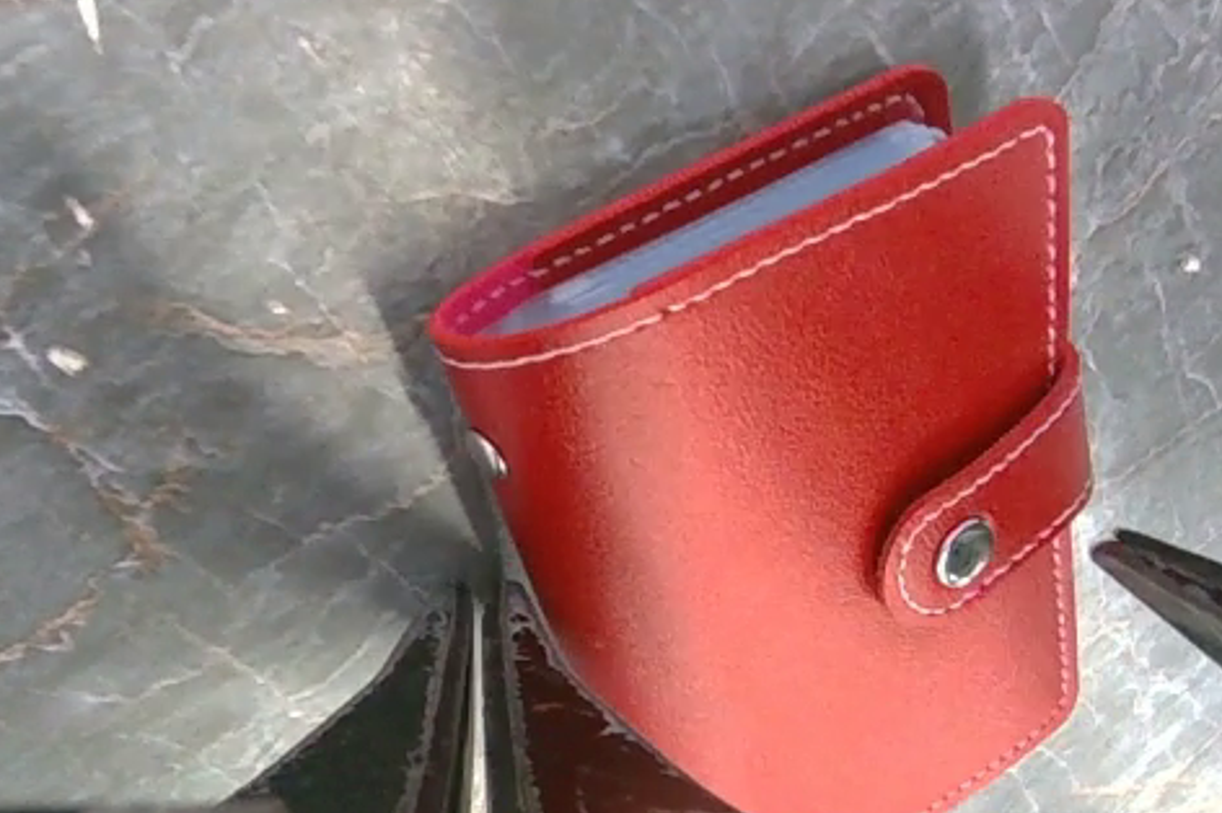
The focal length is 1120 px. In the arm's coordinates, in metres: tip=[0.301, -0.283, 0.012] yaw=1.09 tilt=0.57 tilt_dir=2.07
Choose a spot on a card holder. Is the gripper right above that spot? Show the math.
Card holder: at (780, 438)
Spot straight below the gripper: (468, 592)
Offset right in the picture ≈ 0.031 m
Offset up in the picture ≈ 0.027 m
Picture right, in the arm's axes = (cos(yaw), sin(yaw)) = (cos(1.09), sin(1.09)) = (0.462, 0.887)
Picture up, in the arm's axes = (-sin(yaw), cos(yaw)) = (-0.887, 0.462)
Move = offset right × picture right + offset up × picture up = 0.031 × (0.462, 0.887) + 0.027 × (-0.887, 0.462) = (-0.010, 0.040) m
New position = tip + move = (0.301, -0.283) + (-0.010, 0.040) = (0.291, -0.243) m
Length of the move = √((-0.010)² + 0.040²) = 0.041 m
Lined up (within 0.02 m)? 0.041 ≥ 0.02, so no
